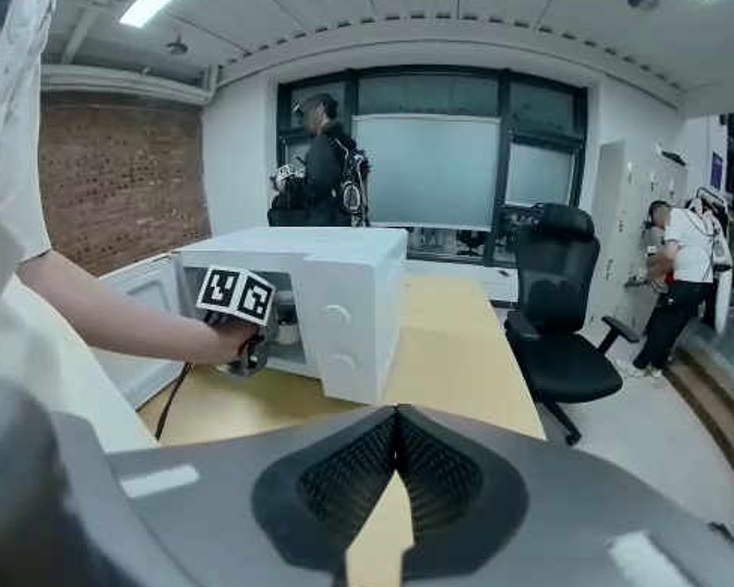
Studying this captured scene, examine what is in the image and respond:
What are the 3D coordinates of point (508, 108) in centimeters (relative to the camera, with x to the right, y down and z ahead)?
(135.0, -190.1, 164.9)

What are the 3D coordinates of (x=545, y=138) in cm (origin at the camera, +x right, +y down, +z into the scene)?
(175.5, -161.8, 162.1)

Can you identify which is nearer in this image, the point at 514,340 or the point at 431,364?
the point at 431,364

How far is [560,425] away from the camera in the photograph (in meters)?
0.863

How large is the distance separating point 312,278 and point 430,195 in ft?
7.709

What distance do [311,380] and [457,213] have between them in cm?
236.2

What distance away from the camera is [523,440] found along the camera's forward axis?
0.204 feet

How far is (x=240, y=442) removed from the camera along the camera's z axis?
0.069 metres

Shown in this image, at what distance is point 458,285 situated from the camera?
0.852 metres

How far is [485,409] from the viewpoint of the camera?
1.090ft

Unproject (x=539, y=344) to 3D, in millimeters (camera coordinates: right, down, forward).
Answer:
(822, 247, 885)

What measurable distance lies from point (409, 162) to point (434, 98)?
774 millimetres

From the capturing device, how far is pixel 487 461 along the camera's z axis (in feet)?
0.178

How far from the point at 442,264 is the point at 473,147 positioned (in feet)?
4.292

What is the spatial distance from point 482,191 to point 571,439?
2.284 meters

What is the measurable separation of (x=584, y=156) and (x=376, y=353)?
2.878 meters

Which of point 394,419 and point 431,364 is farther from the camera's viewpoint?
point 431,364

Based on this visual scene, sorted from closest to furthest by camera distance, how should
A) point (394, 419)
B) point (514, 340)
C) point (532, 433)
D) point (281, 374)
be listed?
point (394, 419)
point (532, 433)
point (281, 374)
point (514, 340)

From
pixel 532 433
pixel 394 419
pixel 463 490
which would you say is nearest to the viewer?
pixel 463 490

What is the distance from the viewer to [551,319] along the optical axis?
3.124 feet

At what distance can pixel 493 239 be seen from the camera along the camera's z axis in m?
2.211

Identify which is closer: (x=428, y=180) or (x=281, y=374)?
(x=281, y=374)

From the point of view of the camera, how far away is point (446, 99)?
1.868 metres
